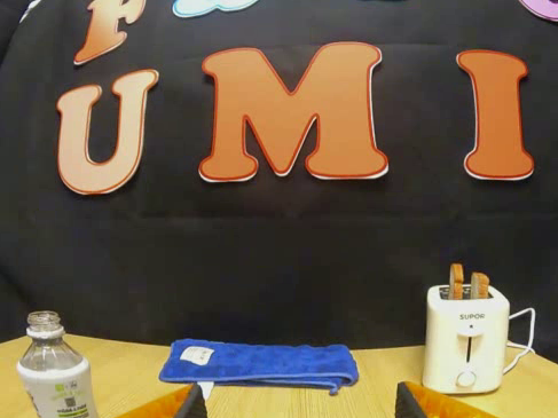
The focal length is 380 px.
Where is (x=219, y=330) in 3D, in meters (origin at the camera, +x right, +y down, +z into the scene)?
(-0.129, 0.290, 0.735)

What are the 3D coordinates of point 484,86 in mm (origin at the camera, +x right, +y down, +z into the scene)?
(416, -294, 635)

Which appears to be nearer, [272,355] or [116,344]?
[272,355]

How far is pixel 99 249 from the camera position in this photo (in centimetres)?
76.0

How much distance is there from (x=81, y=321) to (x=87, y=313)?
1.37 inches

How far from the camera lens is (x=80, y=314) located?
0.77 meters

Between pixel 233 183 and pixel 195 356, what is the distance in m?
0.39

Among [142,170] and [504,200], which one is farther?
[142,170]

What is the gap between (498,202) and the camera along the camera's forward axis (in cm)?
64.5

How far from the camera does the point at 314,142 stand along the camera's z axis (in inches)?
28.03

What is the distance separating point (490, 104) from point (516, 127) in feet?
0.24

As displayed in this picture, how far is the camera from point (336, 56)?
27.38 inches

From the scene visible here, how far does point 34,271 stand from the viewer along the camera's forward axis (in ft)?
2.57

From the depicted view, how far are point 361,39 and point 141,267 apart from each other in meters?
0.73

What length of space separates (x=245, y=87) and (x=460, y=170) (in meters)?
0.47

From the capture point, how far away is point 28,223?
78.4 centimetres

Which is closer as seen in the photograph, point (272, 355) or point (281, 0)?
point (272, 355)

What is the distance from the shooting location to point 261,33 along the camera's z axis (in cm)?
72.3

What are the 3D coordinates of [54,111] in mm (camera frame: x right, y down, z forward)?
(-564, -285, 771)

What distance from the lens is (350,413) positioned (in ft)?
1.40

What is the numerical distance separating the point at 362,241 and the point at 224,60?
515mm
